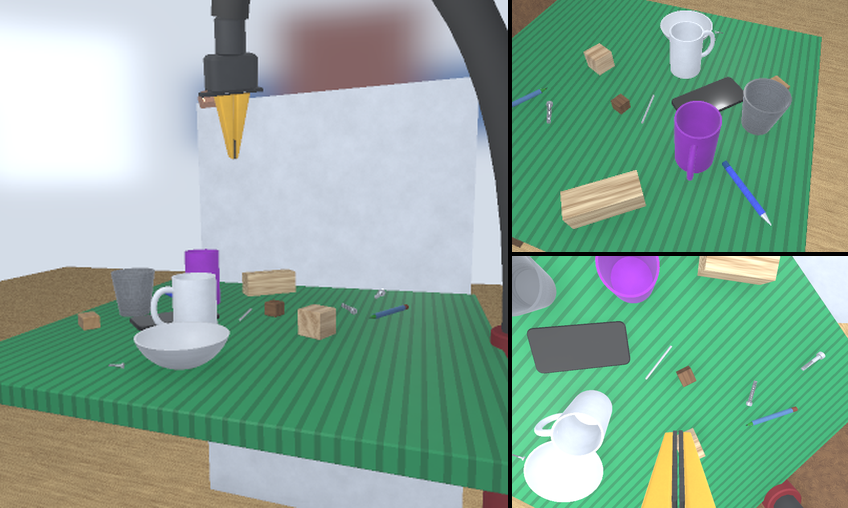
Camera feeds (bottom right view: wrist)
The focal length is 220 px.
Input: Depth to the mug at [629, 275], please. Give it in cm. Answer in a sentence.
Output: Seen from the camera, the mug at [629, 275] lies at a depth of 35.3 cm.
Input: Need depth of the phone at [579, 346] from the camera. Give it in cm. Answer in a sentence.
Output: The range from the camera to the phone at [579, 346] is 36.6 cm.
Input: What's the range from the camera to the block at [685, 376]? Give it in cm. Answer in a sentence.
Output: Looking through the camera, the block at [685, 376] is about 39.3 cm away.
Input: Is it the cup at [530, 286] or the bolt at [751, 394] that's farther from the camera? Answer in a sentence.
Output: Between the bolt at [751, 394] and the cup at [530, 286], the one that lies farther from the camera is the bolt.
Input: From where this photo was taken, how far away is pixel [695, 333]? Give it in cm. Answer in a sentence.
Output: The distance from the camera to pixel [695, 333] comes out to 40.0 cm.
Input: Tell which is farther away: pixel [643, 331] or pixel [552, 288]. Answer in a sentence.
Output: Out of pixel [643, 331] and pixel [552, 288], the one further from the camera is pixel [643, 331].
Input: Compute the depth of pixel [646, 312] in camera coordinates. Give it in cm. Answer in a sentence.
Output: Along the camera's viewing axis, pixel [646, 312] is 37.7 cm out.
Input: Find the distance between the cup at [530, 286] and the block at [685, 376]. Give it in cm. Answer in a sentence.
Output: Taking depth into account, the cup at [530, 286] and the block at [685, 376] are 28.0 cm apart.
